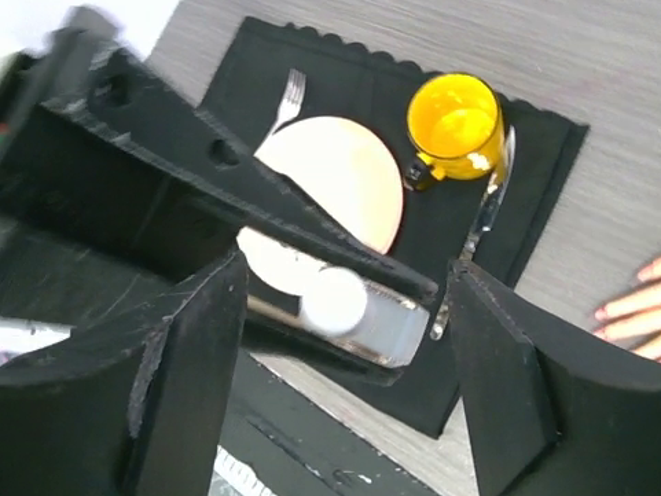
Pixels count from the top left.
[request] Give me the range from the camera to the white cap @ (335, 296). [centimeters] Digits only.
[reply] 15.6
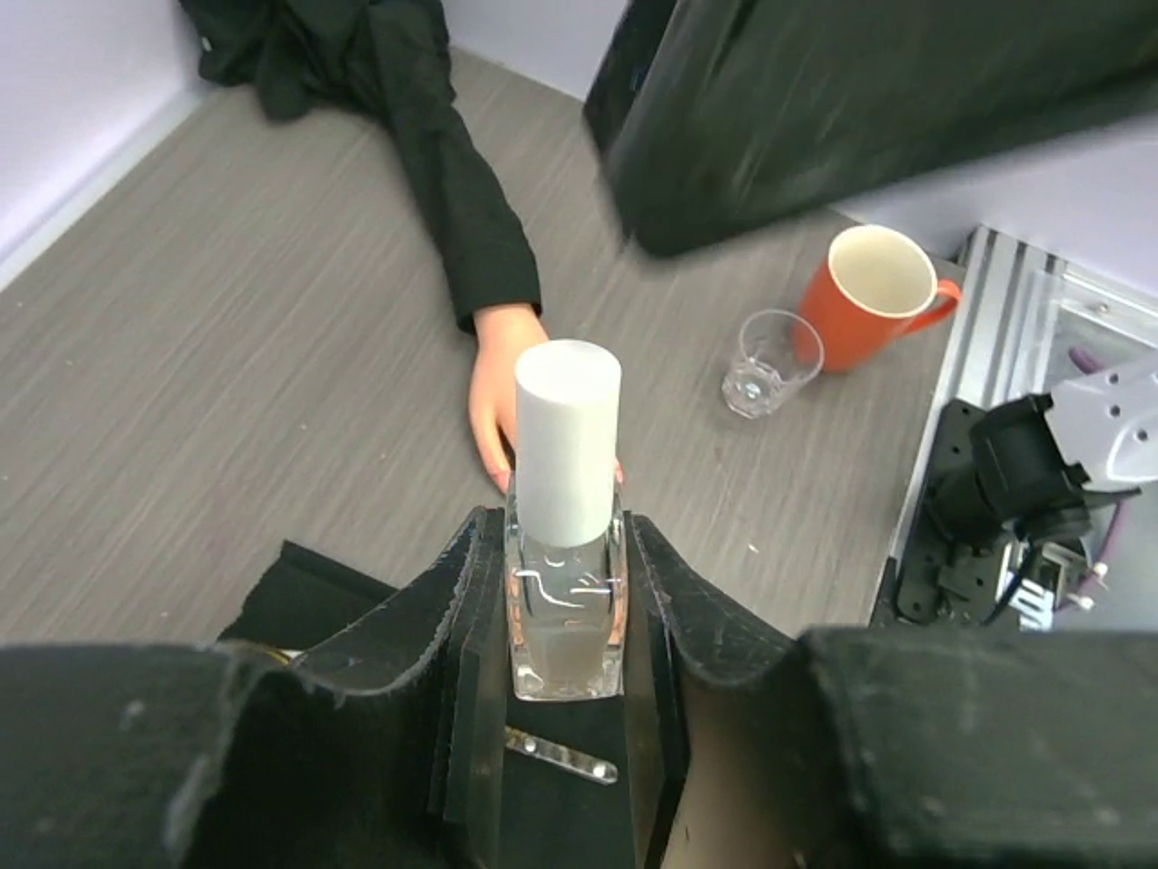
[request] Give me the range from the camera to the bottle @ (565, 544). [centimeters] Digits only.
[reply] 11.3
